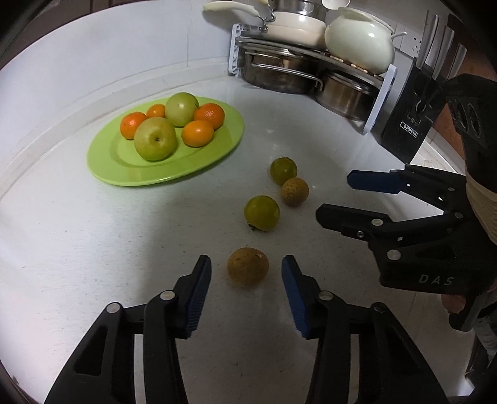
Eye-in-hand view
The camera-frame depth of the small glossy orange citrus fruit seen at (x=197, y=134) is 20 cm.
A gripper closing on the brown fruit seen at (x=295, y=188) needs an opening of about 3 cm.
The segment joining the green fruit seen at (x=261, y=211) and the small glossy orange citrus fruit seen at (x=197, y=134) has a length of 12 cm.
